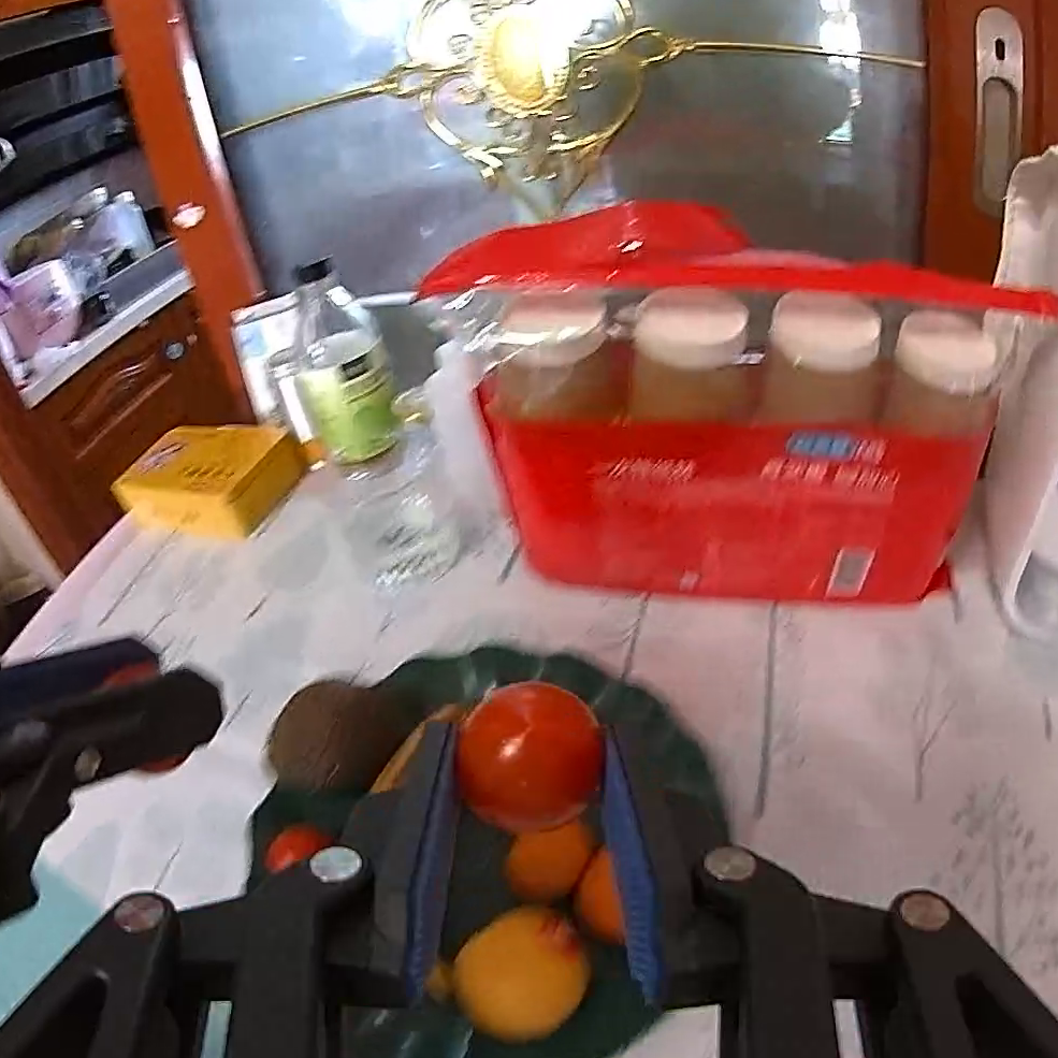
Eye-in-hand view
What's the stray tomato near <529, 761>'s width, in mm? 25 millimetres.
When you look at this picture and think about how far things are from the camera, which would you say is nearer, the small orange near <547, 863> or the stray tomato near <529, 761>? The stray tomato.
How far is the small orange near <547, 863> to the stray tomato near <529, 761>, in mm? 190 millimetres.
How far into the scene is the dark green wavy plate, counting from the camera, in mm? 233 millimetres.
